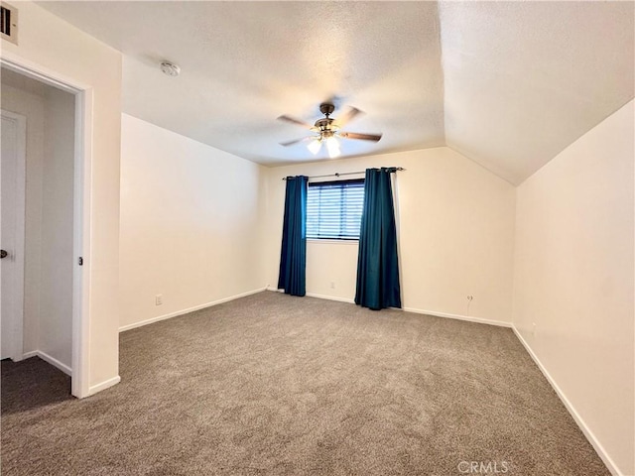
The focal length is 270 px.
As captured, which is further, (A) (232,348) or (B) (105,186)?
(A) (232,348)

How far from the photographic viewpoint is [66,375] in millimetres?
2102

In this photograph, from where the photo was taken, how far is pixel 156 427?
5.10 feet

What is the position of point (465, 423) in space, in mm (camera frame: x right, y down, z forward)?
(906, 1136, 1643)

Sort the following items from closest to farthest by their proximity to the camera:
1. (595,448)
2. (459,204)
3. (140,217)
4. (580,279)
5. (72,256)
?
(595,448), (580,279), (72,256), (140,217), (459,204)

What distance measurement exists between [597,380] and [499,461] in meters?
0.73

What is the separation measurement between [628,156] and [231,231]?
13.7 ft

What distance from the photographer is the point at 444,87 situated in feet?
6.88

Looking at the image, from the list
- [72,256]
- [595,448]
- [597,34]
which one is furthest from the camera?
[72,256]

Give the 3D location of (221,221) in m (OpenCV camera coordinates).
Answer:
(-1.46, -0.25, 4.11)

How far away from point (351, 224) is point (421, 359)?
2381mm

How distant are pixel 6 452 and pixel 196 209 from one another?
2791 mm

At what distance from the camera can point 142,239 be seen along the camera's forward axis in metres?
3.11

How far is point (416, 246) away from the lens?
12.8 feet

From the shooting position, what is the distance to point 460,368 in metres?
2.32

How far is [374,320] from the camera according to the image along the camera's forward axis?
350cm

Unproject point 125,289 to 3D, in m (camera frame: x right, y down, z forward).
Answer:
(-2.12, 0.56, 2.97)

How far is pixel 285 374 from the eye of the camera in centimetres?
217

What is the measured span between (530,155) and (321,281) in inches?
127

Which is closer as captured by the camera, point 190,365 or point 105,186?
point 105,186

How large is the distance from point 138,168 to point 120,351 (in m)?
1.93

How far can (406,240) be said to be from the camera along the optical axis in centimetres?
397

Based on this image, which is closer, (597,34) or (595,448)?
(597,34)
